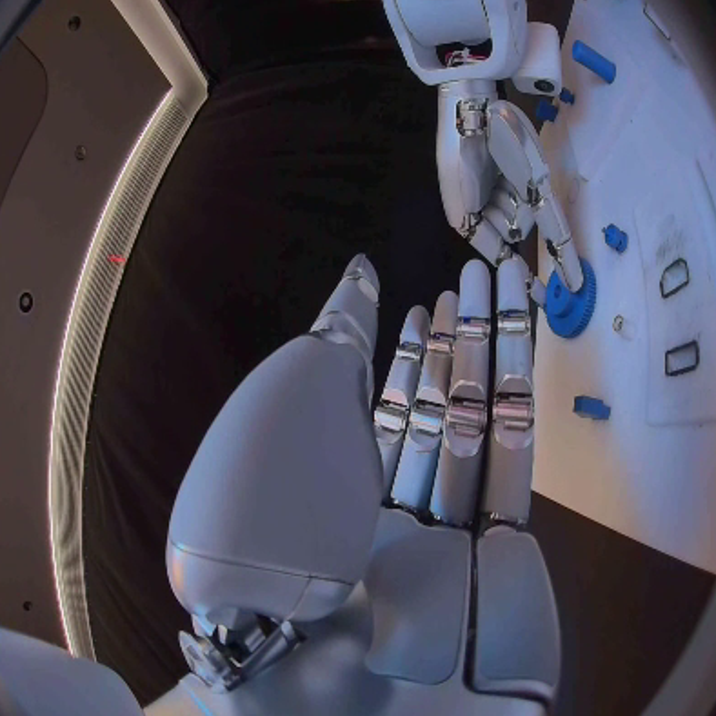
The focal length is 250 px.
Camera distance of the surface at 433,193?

It's 0.651 meters away.

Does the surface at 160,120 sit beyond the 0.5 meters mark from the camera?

Yes

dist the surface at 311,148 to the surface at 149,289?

0.793 meters or so.

